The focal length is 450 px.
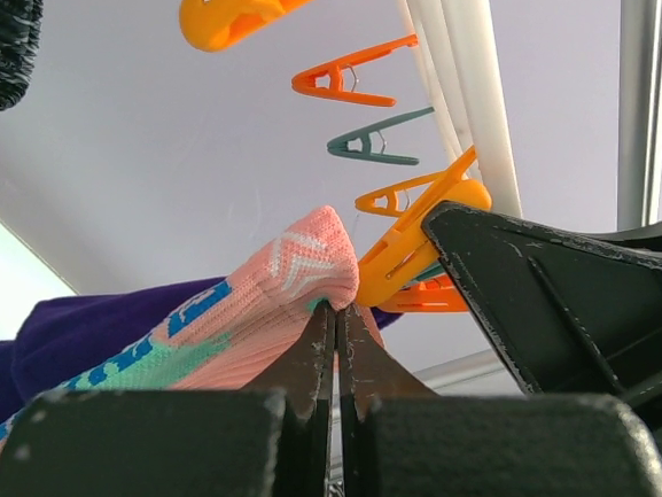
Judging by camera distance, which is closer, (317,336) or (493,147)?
(317,336)

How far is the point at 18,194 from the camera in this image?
472 mm

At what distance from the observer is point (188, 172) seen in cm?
47.0

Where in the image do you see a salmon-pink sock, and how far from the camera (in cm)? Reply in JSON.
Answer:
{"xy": [257, 311], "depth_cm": 14.2}

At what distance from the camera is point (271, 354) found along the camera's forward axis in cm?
14.9

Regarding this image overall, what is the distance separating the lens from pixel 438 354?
2.040 feet

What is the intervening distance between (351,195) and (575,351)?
37.5 cm

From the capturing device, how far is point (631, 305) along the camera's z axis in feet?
0.418

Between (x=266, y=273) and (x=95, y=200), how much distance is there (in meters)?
0.427

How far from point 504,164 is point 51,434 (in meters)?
0.141

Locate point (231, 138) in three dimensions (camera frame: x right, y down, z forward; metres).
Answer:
(-0.099, -0.109, 0.448)

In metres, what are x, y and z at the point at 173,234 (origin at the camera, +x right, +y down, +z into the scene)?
(-0.179, -0.016, 0.515)

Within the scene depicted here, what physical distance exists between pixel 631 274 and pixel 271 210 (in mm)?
403

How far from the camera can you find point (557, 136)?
477 millimetres

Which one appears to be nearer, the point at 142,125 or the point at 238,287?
the point at 238,287

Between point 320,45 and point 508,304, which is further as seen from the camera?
point 320,45

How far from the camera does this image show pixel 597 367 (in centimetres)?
12.6

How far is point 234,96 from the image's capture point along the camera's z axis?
0.424 m
